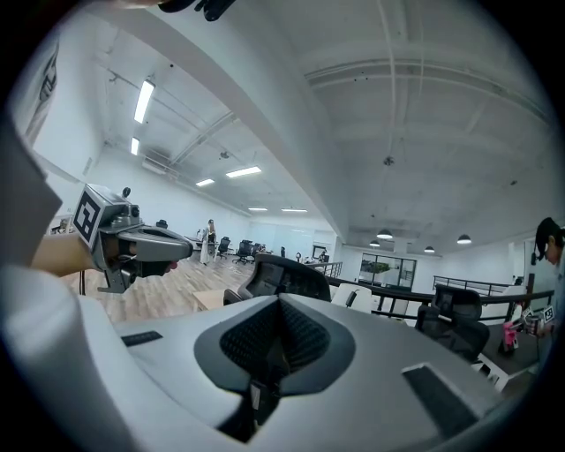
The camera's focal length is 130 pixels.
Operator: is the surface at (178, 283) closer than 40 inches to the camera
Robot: no
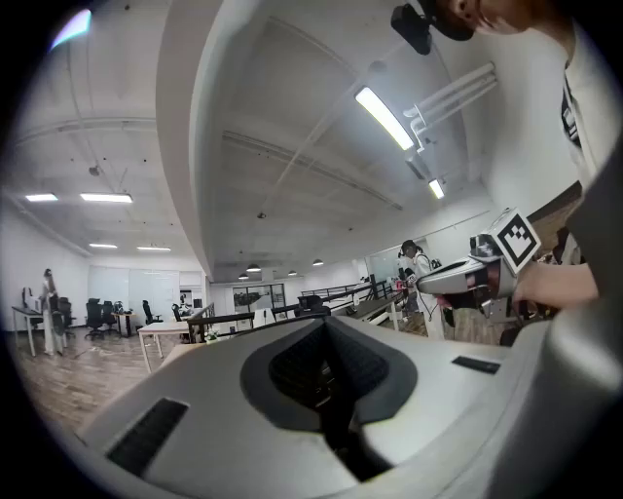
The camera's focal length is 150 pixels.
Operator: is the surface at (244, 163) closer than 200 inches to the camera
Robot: yes
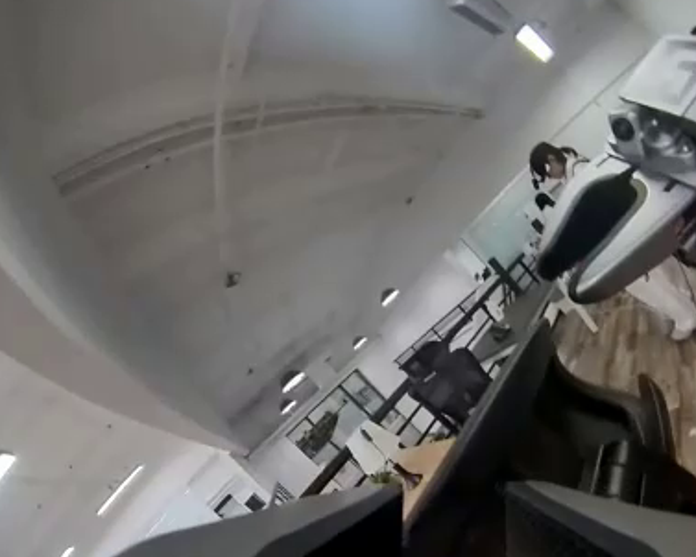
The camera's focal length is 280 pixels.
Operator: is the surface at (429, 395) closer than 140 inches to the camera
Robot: yes
